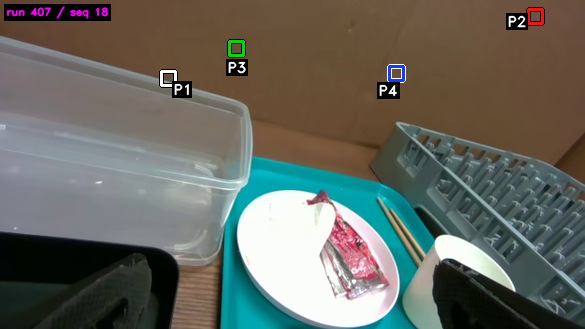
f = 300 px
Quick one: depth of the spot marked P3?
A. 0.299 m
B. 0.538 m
B. 0.538 m
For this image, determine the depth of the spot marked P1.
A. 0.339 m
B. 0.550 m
B. 0.550 m
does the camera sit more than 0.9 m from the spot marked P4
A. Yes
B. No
B. No
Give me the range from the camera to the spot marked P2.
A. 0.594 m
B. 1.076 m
A. 0.594 m
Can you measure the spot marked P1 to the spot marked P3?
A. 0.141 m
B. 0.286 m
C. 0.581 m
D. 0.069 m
A. 0.141 m
